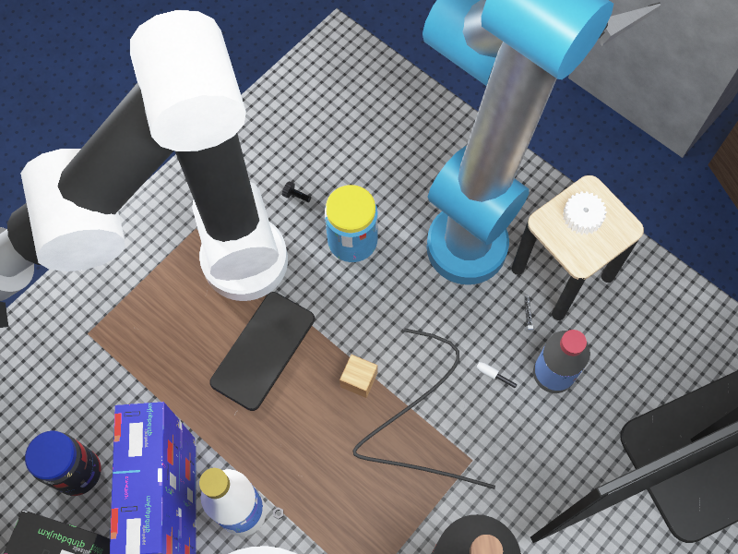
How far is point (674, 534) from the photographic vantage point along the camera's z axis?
1.17 m

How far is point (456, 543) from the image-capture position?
91.8 centimetres

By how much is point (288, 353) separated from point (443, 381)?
21.5 centimetres

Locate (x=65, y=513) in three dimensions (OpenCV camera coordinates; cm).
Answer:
(-39.3, 30.6, 119.0)

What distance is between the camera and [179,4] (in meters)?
2.62

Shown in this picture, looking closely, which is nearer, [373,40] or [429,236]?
[429,236]

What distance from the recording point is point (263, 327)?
1275 millimetres

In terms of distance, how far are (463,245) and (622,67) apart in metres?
1.29

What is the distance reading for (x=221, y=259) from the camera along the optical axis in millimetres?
1171

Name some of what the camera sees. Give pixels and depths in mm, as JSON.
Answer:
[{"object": "bottle", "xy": [562, 361], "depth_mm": 1146}, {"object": "jar", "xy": [63, 463], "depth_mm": 1098}]

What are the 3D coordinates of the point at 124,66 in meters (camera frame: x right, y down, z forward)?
(-0.677, -0.580, 2.546)

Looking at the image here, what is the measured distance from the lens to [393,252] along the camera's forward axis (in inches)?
52.15

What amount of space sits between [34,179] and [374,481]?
1.851ft

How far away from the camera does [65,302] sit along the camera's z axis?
1.30 metres

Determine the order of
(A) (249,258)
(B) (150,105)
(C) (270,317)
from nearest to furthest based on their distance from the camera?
(B) (150,105), (A) (249,258), (C) (270,317)

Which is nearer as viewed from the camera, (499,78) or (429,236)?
(499,78)

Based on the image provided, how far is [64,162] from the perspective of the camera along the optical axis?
0.97 meters

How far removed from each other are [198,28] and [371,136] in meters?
0.54
